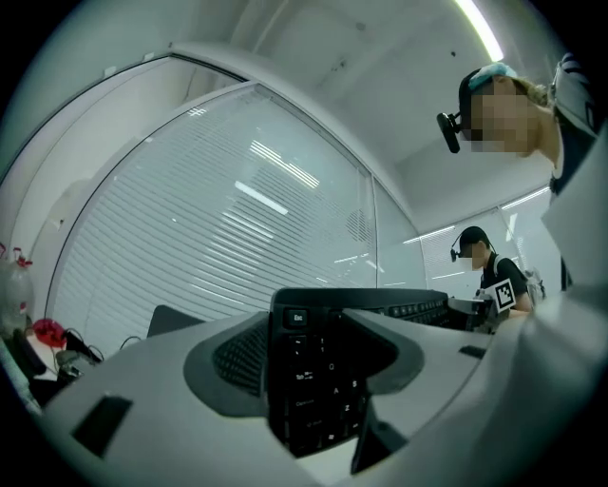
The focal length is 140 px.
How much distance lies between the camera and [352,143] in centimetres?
121.6

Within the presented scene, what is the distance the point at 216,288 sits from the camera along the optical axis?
344 mm

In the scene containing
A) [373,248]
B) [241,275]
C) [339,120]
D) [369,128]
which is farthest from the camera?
[369,128]

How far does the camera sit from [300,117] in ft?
3.01

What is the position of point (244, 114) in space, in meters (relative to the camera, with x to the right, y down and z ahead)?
(-0.335, -0.691, 0.586)

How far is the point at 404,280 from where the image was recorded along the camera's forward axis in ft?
3.39

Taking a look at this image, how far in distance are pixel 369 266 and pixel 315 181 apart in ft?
1.87

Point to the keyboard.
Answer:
(319, 376)

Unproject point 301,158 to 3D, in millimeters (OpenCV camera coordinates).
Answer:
(-28, -475, 743)

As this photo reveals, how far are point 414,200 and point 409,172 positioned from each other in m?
0.66

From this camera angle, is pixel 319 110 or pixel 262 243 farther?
pixel 319 110

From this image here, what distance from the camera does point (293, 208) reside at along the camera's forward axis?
593 millimetres

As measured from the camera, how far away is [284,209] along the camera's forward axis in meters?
0.56

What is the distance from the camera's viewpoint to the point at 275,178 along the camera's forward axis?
1.923ft

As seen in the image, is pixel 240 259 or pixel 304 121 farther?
pixel 304 121

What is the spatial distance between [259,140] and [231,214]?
44.3cm

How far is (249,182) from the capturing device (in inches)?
19.77

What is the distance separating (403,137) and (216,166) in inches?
111.10
